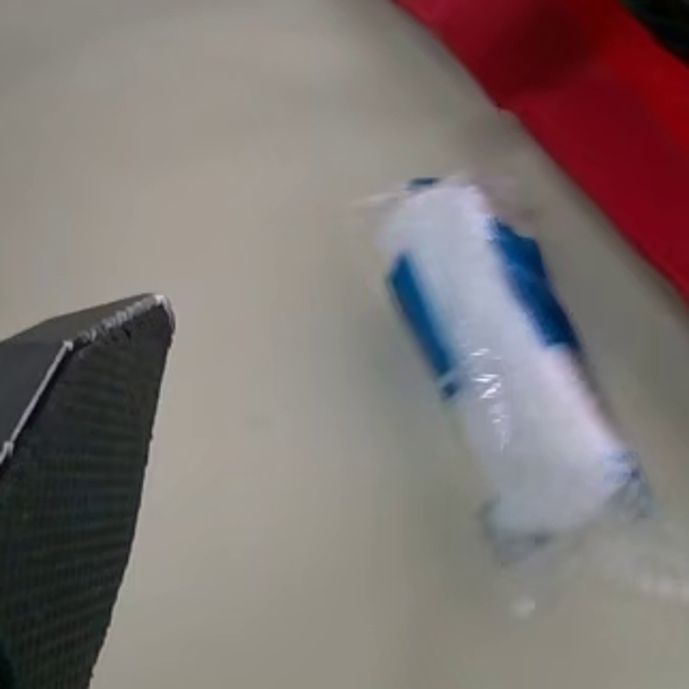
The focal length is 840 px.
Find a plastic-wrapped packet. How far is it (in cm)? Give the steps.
Pixel: (471, 283)
Edges: (409, 187), (591, 556)
Span in the image = √((591 - 409)² + (556 - 187)²) = 411 px
Actual span ≈ 10.1 cm
Distance from the camera = focal length · actual span / span in the image = 840 · 10.1 / 411 = 20.6 cm
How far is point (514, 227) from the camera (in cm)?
23.2
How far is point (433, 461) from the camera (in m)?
0.202
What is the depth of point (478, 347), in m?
0.198
